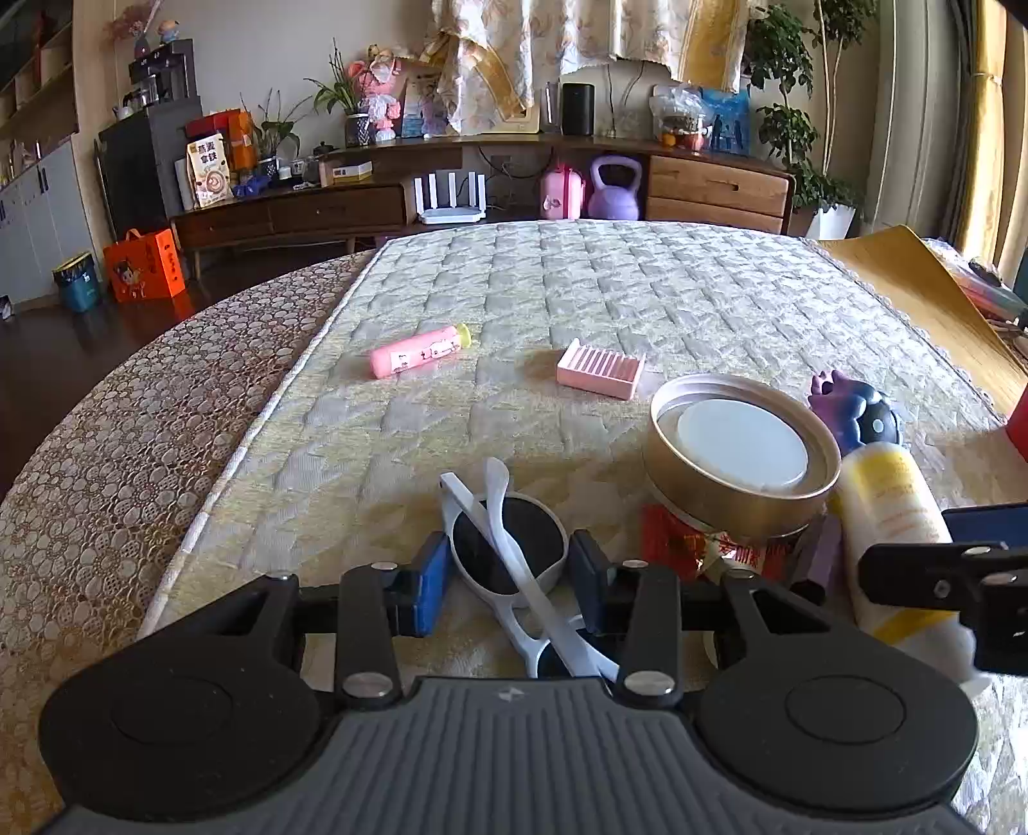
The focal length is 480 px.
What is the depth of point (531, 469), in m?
0.21
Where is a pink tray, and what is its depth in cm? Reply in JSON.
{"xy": [590, 369], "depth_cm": 25.3}
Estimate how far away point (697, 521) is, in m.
0.15
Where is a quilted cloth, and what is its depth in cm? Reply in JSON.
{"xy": [329, 482], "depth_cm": 20.0}
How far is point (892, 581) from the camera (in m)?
0.10
